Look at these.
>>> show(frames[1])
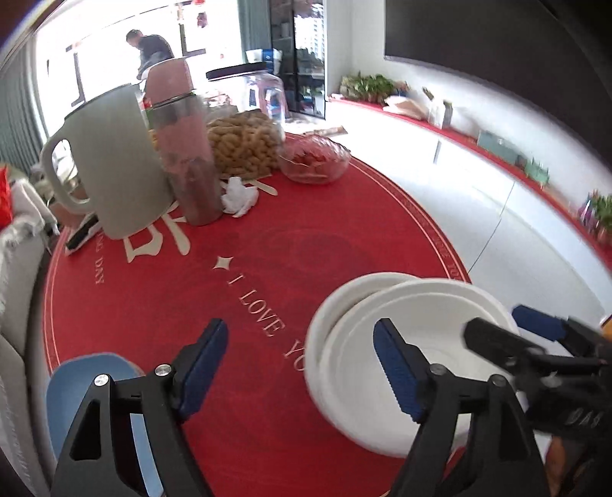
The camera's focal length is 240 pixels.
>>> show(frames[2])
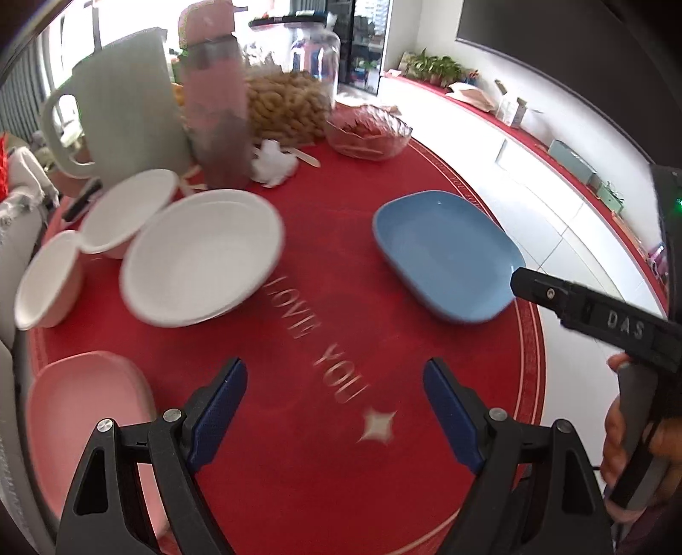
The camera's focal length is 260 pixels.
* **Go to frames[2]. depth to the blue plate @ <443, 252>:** 24 cm
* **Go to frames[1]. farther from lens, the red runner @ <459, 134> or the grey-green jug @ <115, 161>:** the red runner
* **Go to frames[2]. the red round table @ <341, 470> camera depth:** 14 cm
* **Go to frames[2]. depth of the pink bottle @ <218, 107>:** 18 cm
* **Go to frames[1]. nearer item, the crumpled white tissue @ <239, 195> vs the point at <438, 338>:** the point at <438, 338>
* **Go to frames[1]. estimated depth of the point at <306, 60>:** 165 cm
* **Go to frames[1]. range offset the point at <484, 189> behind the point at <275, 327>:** 83 cm
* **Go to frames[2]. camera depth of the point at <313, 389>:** 17 cm
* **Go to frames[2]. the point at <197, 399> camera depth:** 8 cm
